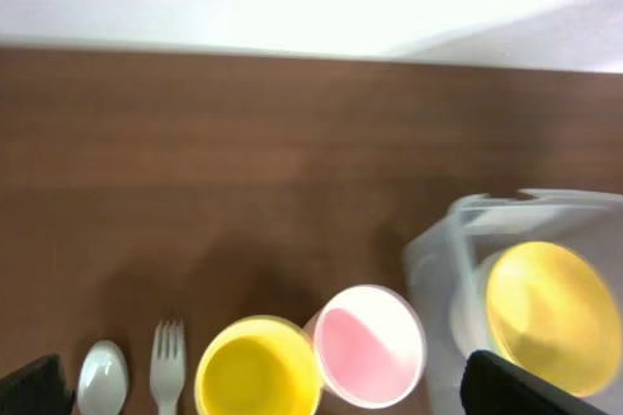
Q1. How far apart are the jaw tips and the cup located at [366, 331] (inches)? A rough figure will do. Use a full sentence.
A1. The distance from the fingertips to the cup located at [366, 331] is 9 in.

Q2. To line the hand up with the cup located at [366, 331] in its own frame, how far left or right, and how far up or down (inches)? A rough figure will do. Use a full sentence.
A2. Move the gripper 3 in to the right and 5 in down.

